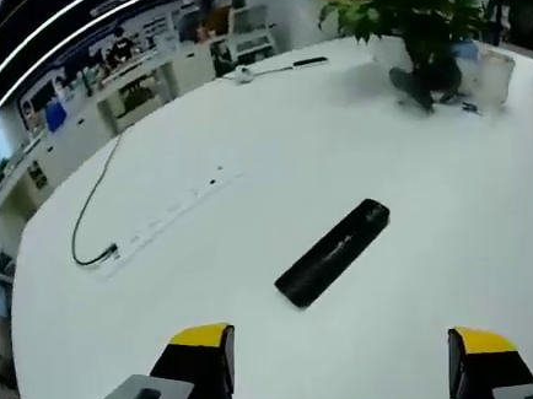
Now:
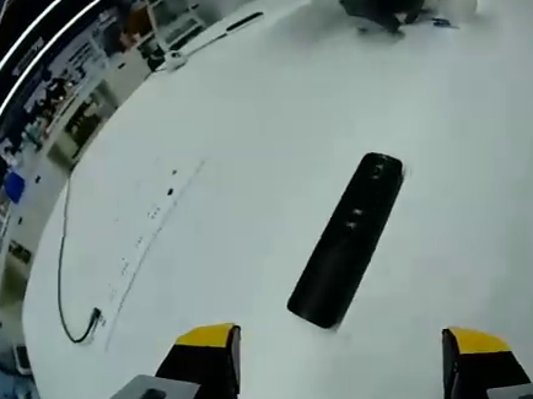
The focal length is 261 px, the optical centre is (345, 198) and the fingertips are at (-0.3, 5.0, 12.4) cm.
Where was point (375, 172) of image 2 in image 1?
[368, 213]
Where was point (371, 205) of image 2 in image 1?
[358, 235]
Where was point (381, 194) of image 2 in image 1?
[368, 229]
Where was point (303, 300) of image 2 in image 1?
[289, 283]
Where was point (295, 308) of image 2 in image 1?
[281, 286]
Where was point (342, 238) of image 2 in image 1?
[329, 250]
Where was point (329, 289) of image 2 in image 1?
[310, 280]
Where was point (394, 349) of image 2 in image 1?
[344, 337]
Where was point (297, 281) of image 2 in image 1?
[287, 269]
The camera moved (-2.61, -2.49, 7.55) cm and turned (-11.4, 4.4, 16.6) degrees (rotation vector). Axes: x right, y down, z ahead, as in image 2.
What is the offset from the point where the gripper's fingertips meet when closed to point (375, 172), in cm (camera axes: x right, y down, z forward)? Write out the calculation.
Match in image 1: (368, 213)
Lens distortion: small
With the camera's turn undone = (368, 213) rotated by (11.4, -4.4, -16.6) degrees = (344, 157)
Parallax in x = 344 - 375 = -31 px
Pixels from centre = 344 - 345 = -1 px
Depth = (focal length · move right - pixels from centre · move ahead) / parallax = (261 · (-2.61) - (-1) · 7.55) / (-31) = (-681.21 - (-7.55)) / (-31) = -673.66 / (-31) = 21.7 cm
Right of the camera = (x - centre x) · depth / focal length = (375 - 345) · 21.7 / 261 = 2.5 cm
Down from the camera = (y - centre y) · depth / focal length = (172 - 198) · 21.7 / 261 = -2.2 cm
From the fingertips = (right, down, depth) - fingertips = (2.5, -2.2, 21.7) - (-0.3, 5.0, 12.4) = (2.8, -7.2, 9.3) cm
Between the fingers? no
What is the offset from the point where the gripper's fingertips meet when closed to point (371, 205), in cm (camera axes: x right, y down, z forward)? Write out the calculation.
Match in image 1: (358, 235)
Lens distortion: small
With the camera's turn undone = (358, 235) rotated by (11.4, -4.4, -16.6) degrees = (341, 181)
Parallax in x = 341 - 371 = -30 px
Pixels from centre = 341 - 345 = -4 px
Depth = (focal length · move right - pixels from centre · move ahead) / parallax = (261 · (-2.61) - (-4) · 7.55) / (-30) = (-681.21 - (-30.2)) / (-30) = -651.01 / (-30) = 21.7 cm
Right of the camera = (x - centre x) · depth / focal length = (371 - 345) · 21.7 / 261 = 2.2 cm
Down from the camera = (y - centre y) · depth / focal length = (205 - 198) · 21.7 / 261 = 0.6 cm
From the fingertips = (right, down, depth) - fingertips = (2.2, 0.6, 21.7) - (-0.3, 5.0, 12.4) = (2.5, -4.4, 9.3) cm
Between the fingers? no
